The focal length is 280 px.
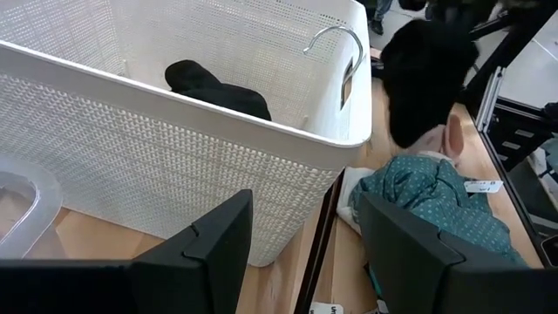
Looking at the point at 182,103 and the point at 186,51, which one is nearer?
the point at 182,103

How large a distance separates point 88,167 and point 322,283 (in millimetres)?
312

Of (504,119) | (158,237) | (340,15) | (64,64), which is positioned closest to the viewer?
(64,64)

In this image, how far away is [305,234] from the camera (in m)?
0.432

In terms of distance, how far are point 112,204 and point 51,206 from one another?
0.136 m

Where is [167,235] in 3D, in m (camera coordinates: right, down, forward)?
(-0.143, 0.095, 0.355)

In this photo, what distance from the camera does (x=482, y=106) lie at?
3.166ft

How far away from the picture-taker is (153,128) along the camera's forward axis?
0.207m

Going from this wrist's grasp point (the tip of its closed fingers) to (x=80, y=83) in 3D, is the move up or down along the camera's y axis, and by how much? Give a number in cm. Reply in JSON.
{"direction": "up", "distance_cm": 7.0}

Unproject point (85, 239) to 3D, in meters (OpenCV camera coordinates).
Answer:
(-0.246, 0.100, 0.350)

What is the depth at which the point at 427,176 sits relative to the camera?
42.3 centimetres

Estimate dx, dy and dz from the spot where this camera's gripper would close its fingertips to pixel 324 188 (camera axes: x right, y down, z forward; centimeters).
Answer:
(2.4, 0.4, 11.1)

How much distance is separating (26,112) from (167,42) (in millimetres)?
370

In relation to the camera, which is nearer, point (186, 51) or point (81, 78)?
point (81, 78)

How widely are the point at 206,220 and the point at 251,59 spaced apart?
0.497m

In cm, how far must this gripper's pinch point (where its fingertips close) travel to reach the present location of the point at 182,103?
11.7

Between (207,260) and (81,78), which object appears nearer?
(207,260)

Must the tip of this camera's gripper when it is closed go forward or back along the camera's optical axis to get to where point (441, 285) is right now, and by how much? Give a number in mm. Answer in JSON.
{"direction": "back", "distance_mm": 50}

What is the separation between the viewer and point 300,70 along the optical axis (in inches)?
20.63

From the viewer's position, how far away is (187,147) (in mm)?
215

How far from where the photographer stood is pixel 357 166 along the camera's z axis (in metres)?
0.593

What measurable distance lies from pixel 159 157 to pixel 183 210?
0.083 m

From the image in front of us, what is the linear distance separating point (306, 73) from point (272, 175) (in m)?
0.355

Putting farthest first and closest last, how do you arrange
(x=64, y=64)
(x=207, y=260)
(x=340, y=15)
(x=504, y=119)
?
(x=504, y=119) → (x=340, y=15) → (x=64, y=64) → (x=207, y=260)

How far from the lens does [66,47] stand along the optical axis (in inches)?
17.28

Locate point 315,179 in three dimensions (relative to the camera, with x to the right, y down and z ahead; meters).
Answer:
(0.025, 0.015, 0.211)

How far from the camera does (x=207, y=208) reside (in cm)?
28.0
